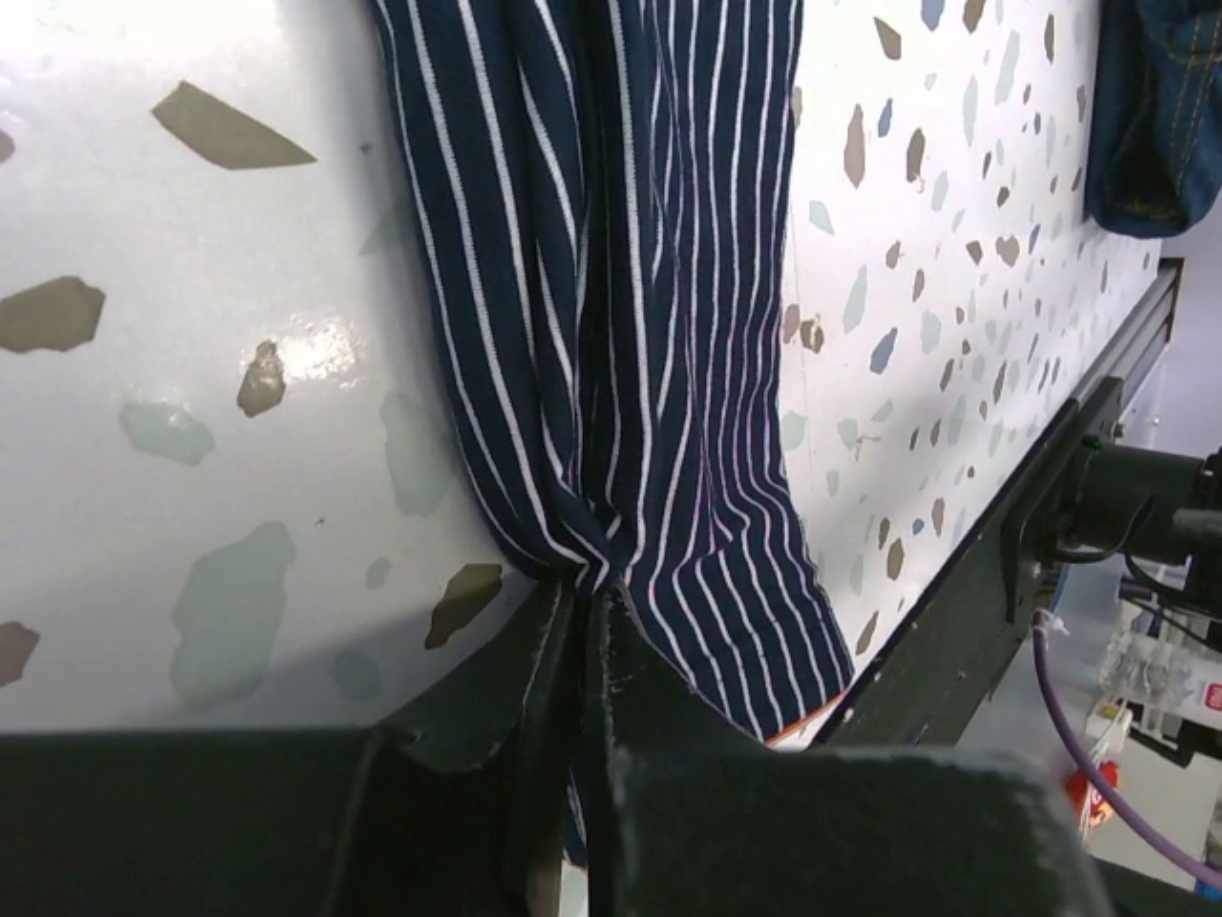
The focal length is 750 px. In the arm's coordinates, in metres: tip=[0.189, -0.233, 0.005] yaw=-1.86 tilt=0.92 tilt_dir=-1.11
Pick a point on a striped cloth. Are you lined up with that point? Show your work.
Striped cloth: at (600, 148)
Spot straight below the gripper: (562, 578)
Offset right in the image ≈ -0.008 m (measured parallel to the ground, though from here the point appears right of the landing spot)
Offset up in the image ≈ 0.079 m
Image right, in the arm's axes = (cos(yaw), sin(yaw)) = (cos(-1.86), sin(-1.86)) = (-0.285, -0.958)
Image up, in the arm's axes = (-sin(yaw), cos(yaw)) = (0.958, -0.285)
Move = offset right × image right + offset up × image up = -0.008 × (-0.285, -0.958) + 0.079 × (0.958, -0.285) = (0.078, -0.015) m
Goal = tip + move = (0.189, -0.233) + (0.078, -0.015) = (0.267, -0.248) m
Length of the move = √(0.078² + (-0.015)²) = 0.079 m
Lined up (within 0.02 m)? 0.079 ≥ 0.02, so no
